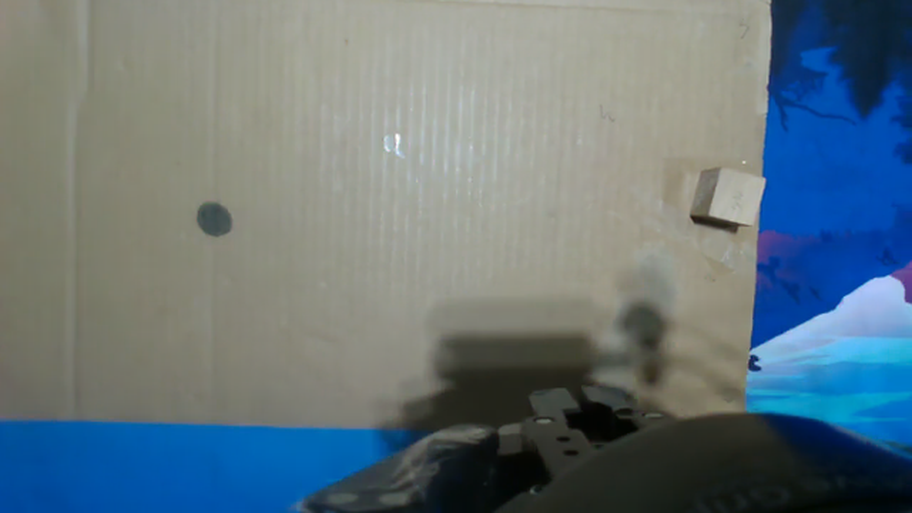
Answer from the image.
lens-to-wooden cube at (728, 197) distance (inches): 15
